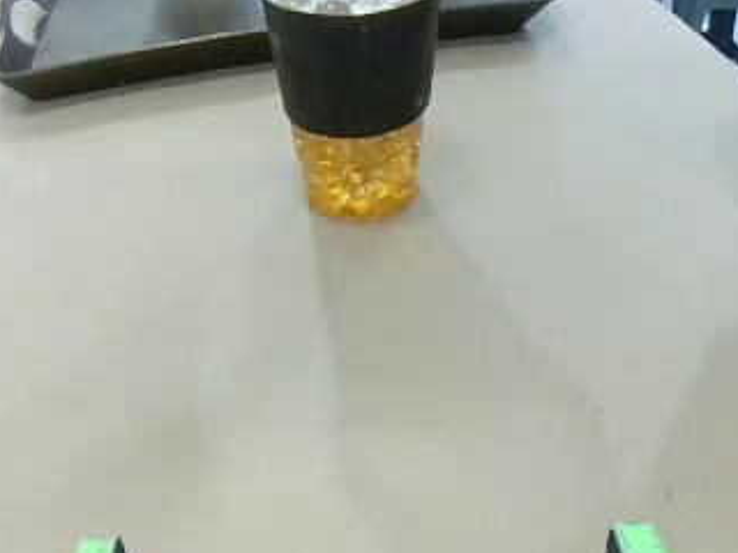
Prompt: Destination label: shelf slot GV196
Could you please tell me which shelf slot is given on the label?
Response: The label gives shelf slot GV196.

Prompt: Given the spot at pixel column 1, row 118 and the spot at pixel column 344, row 480, return the one closer to the camera.
Response: spot at pixel column 344, row 480

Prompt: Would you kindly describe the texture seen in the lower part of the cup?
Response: It has a sparkly, crackled look, like many small shiny beads or chips.

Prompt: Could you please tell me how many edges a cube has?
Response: A cube has 12 edges.

Prompt: From the camera, how far is the point @ column 344, row 42, in m? Number only.
Response: 0.323

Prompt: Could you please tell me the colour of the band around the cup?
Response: Black

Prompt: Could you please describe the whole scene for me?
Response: A cup with a wide dark band stands on a pale, flat surface, with a dark tray behind it. Two bright green tips, probably the gripper's, show at the bottom edge. Soft shadows fall across the surface.

